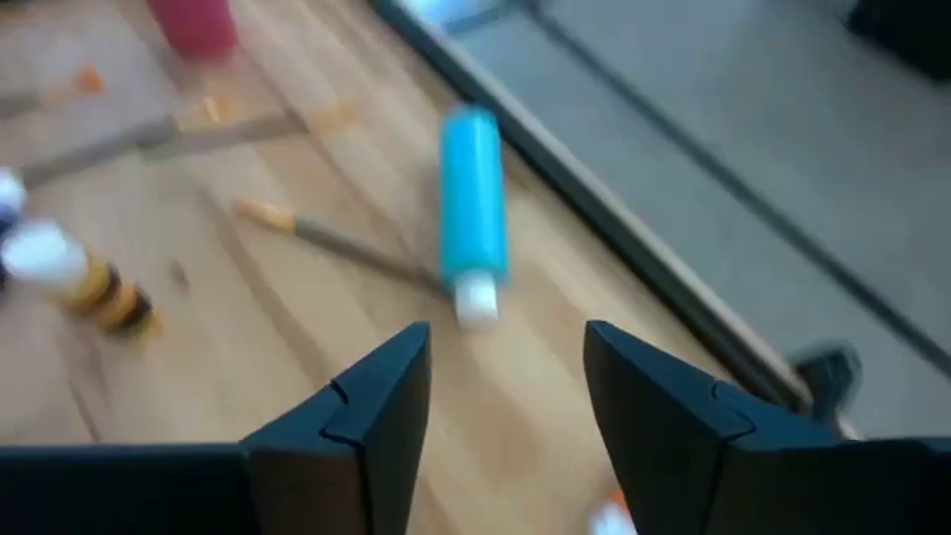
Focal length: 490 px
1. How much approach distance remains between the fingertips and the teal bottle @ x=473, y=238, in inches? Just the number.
8.5
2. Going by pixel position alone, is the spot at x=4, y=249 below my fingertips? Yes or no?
No.
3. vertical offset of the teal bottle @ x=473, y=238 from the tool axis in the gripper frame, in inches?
1.7 down
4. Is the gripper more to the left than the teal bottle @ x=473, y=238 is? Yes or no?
No.
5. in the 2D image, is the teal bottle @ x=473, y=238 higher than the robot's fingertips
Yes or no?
Yes.
